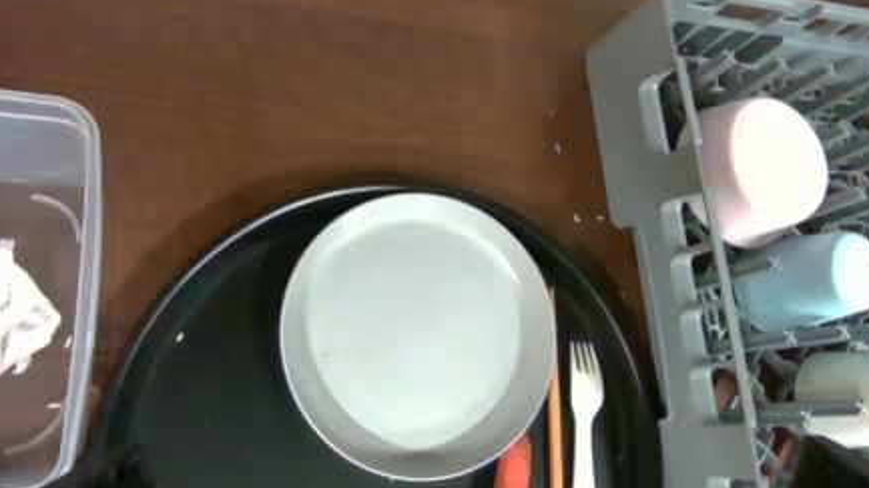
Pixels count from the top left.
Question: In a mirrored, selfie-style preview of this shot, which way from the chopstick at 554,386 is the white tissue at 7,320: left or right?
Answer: right

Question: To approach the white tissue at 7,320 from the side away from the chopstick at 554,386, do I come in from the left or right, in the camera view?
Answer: left

